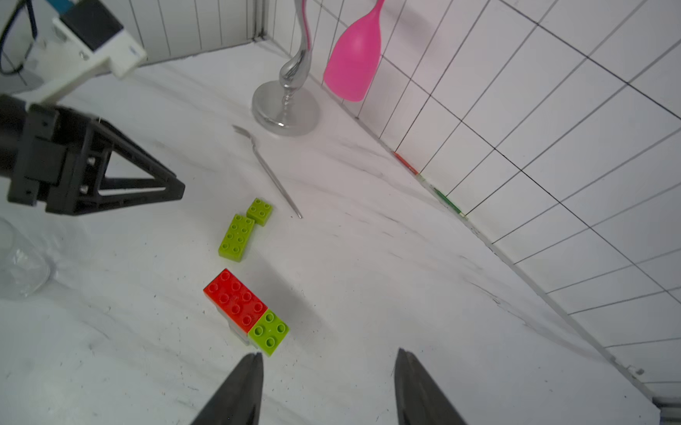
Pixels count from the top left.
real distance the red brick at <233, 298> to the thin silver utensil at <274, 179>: 25.1 cm.
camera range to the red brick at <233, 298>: 26.9 cm.
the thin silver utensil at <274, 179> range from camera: 47.5 cm.
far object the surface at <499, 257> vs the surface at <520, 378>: The surface at <499, 257>.
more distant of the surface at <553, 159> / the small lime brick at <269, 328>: The surface at <553, 159>.
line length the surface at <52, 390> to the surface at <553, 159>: 72.0 cm.
